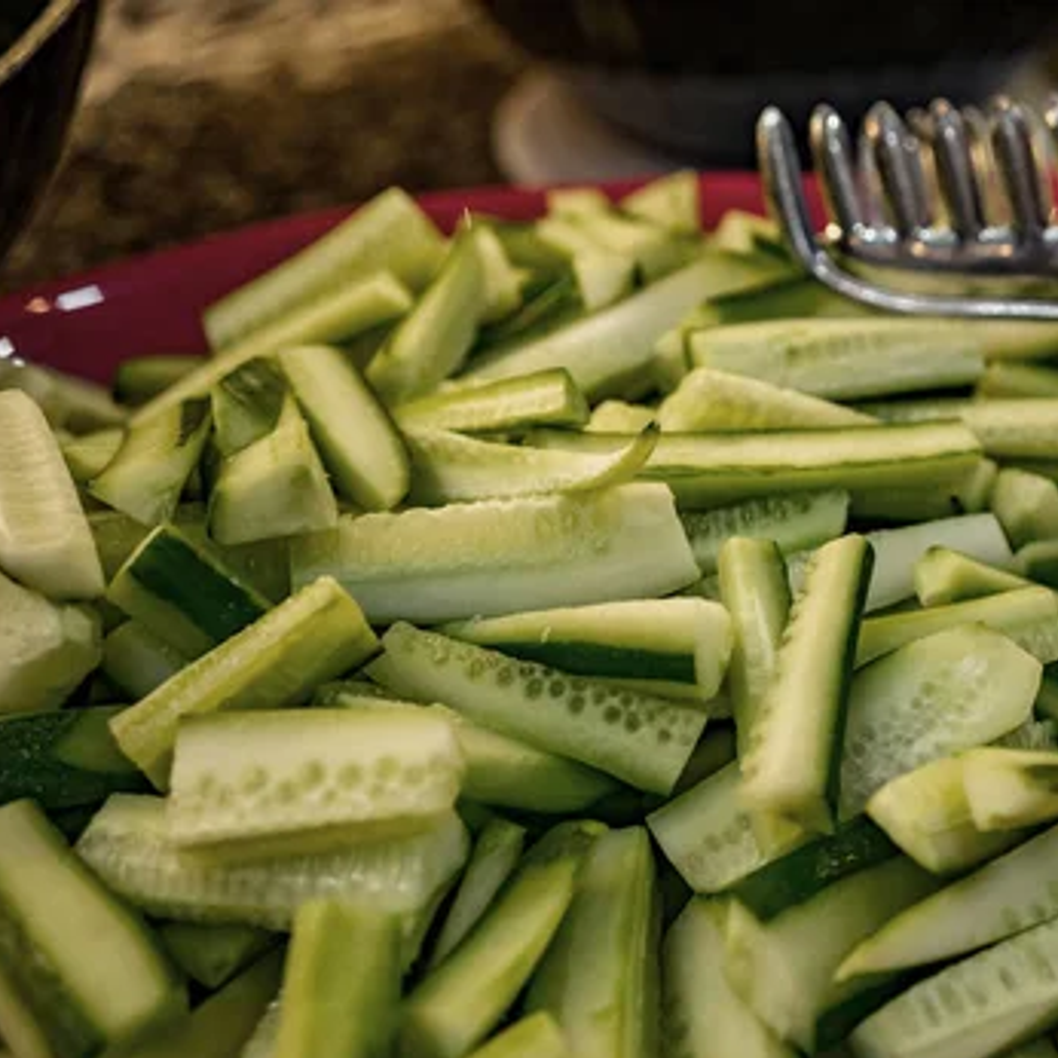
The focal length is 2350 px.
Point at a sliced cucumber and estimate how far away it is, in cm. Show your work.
Position in the image: (796, 460)
Edges: (533, 441), (976, 457)
Size in the image = sqrt((976 - 533)^2 + (457 - 441)^2) = 443 px
True size: about 7.2 cm
Distance = focal length * true size / size in the image = 2350 * 7.2 / 443 = 38.2 cm
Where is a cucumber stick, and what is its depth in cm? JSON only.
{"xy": [1053, 973], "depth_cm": 32.6}
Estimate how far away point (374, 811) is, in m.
0.322
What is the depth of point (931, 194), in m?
0.471
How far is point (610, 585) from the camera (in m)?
0.362
